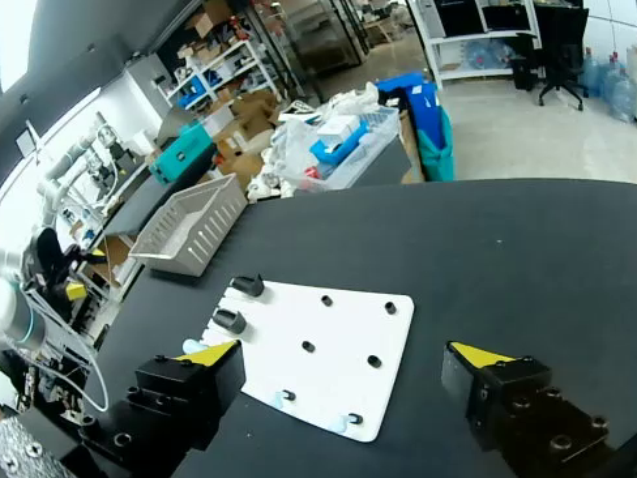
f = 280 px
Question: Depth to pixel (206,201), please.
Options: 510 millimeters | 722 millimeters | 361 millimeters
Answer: 722 millimeters

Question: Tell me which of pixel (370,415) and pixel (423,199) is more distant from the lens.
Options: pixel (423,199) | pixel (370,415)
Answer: pixel (423,199)

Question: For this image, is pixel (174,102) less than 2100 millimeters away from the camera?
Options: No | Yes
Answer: No

